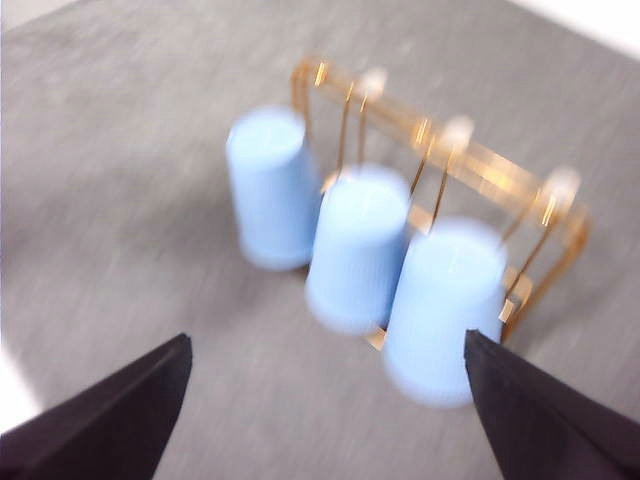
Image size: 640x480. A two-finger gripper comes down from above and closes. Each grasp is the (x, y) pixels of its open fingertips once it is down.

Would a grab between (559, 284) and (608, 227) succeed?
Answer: No

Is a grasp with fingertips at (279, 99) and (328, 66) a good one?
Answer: No

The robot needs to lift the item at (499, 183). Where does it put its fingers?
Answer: [[406, 194], [460, 147]]

